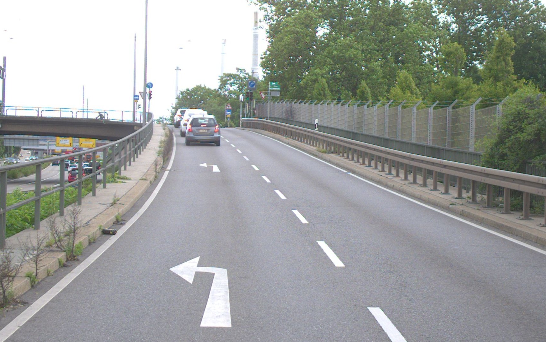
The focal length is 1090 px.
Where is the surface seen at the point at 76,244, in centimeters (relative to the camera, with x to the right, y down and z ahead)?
(-247, 91, 1373)

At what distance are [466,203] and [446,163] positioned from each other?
10.4 ft

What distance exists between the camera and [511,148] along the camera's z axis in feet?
75.1

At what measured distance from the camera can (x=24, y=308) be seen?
378 inches

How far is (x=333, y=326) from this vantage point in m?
9.22

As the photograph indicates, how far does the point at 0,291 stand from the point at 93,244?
14.6 feet

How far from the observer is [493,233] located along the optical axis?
59.8 ft

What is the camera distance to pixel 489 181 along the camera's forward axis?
2234cm

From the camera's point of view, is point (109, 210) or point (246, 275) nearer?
point (246, 275)

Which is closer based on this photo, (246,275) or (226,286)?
(226,286)

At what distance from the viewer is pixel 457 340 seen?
8.66 metres

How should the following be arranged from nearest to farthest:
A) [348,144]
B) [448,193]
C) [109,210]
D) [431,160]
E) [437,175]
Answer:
[109,210] → [448,193] → [431,160] → [437,175] → [348,144]

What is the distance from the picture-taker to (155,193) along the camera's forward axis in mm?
26003

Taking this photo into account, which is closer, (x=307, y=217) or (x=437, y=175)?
(x=307, y=217)

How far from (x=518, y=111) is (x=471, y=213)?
279cm

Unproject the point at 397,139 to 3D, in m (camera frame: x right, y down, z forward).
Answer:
(4.33, -1.06, 37.81)

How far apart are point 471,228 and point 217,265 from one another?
23.6ft

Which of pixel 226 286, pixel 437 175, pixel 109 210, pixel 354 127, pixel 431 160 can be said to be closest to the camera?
pixel 226 286

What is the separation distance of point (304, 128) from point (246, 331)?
53650 millimetres

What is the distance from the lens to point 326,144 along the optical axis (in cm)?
4894

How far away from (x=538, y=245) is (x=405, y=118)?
21.8 meters

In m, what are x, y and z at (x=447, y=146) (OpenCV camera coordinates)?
(4.96, -0.69, 31.09)

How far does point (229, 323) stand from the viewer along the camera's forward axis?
924 cm
